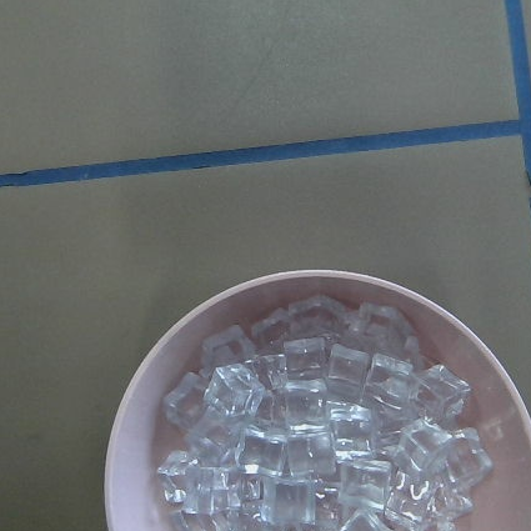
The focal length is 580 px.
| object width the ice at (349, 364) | 0.8 inches |
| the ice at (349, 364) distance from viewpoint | 12.3 inches |
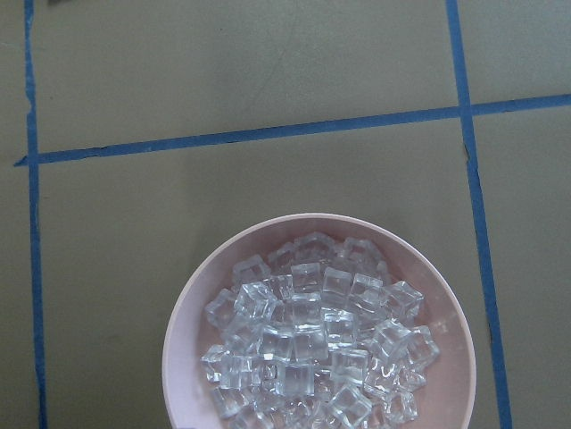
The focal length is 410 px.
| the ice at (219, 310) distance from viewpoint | 12.7 inches |
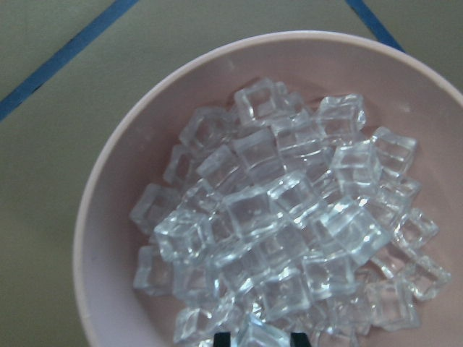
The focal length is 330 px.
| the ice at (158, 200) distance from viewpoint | 7.6 inches |
